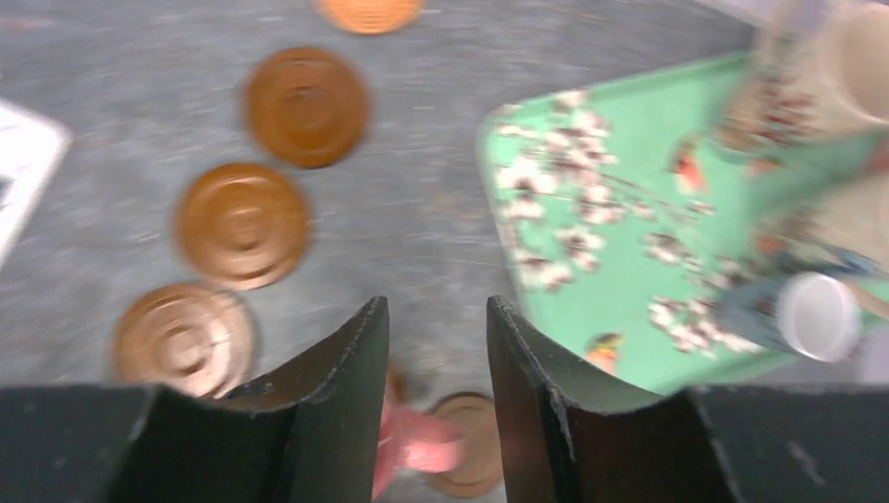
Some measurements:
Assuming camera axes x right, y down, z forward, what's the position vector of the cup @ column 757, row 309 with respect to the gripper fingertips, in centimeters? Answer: (27.3, 3.2, 23.8)
